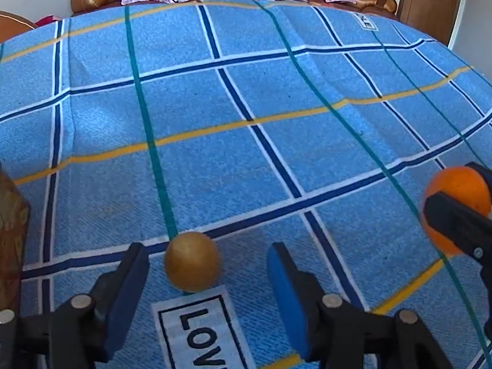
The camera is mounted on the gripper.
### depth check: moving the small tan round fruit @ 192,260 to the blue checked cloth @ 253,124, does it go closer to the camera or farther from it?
farther

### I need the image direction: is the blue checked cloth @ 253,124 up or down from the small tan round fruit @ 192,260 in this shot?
up

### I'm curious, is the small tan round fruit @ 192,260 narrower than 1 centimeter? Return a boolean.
False

